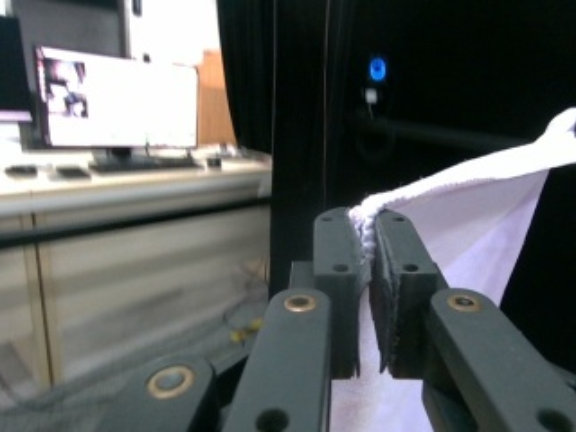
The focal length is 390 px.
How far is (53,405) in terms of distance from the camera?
1395 millimetres

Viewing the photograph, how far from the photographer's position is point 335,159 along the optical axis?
144.2cm

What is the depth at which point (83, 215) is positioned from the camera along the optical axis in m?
1.38

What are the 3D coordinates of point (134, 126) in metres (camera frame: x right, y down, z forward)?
(-0.645, -0.377, 1.711)

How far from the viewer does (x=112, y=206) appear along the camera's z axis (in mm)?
1437

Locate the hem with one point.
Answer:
[369,216]

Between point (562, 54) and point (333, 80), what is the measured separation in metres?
0.66

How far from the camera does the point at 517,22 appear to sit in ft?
3.31

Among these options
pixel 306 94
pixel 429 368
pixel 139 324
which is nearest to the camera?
pixel 429 368

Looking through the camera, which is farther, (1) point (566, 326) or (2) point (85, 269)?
(2) point (85, 269)

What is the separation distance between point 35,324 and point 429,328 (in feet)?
5.28

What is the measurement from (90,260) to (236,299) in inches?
34.61

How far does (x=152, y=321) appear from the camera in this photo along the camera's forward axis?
5.749 ft

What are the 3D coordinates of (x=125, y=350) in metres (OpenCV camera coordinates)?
(-0.675, 0.560, 1.689)

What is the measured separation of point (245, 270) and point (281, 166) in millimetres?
811

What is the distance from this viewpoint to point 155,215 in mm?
1145

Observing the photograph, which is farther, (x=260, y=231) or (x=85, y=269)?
(x=260, y=231)

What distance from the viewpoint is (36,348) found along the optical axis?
140.8 centimetres
